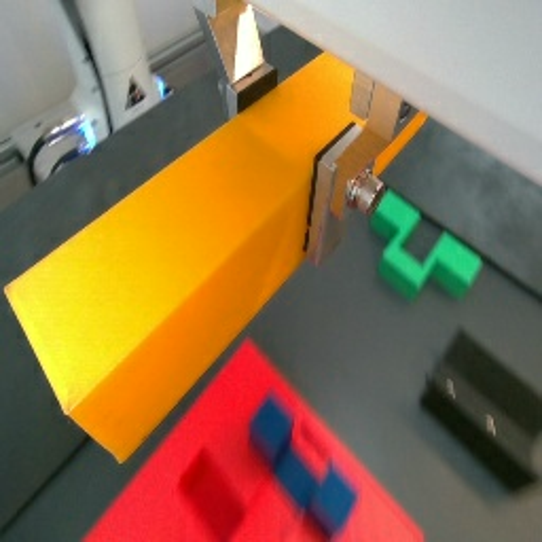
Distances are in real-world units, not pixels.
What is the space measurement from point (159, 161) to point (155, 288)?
1.182 feet

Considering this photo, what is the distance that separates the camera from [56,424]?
36.8cm

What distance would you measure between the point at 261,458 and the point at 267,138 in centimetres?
26.1

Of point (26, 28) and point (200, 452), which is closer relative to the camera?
point (200, 452)

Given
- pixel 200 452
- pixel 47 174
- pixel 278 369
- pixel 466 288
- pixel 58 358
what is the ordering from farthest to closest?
pixel 47 174, pixel 466 288, pixel 278 369, pixel 200 452, pixel 58 358

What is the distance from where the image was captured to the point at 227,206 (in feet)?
0.386

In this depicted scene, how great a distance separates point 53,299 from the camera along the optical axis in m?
0.098

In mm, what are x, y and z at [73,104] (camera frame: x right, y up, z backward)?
(-372, 246, -638)

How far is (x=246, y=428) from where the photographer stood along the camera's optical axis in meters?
0.344

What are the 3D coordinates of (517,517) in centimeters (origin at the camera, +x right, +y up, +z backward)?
(27.3, -19.8, -35.5)

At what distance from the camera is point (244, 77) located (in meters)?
0.144

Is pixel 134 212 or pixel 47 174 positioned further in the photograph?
pixel 47 174

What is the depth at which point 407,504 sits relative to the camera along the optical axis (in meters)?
0.360

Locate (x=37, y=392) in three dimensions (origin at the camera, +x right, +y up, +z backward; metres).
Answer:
(-0.248, -0.098, -0.358)

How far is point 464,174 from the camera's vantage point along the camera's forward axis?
52.8 centimetres

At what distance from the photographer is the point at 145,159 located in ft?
1.370

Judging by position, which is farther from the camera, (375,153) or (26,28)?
(26,28)

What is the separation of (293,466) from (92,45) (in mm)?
486

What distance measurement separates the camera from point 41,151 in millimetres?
571

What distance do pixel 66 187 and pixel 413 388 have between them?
45.6cm

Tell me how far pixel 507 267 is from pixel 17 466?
66.9 centimetres

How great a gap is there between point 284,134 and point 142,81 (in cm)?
47.5

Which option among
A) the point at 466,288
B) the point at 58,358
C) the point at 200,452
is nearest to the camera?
the point at 58,358
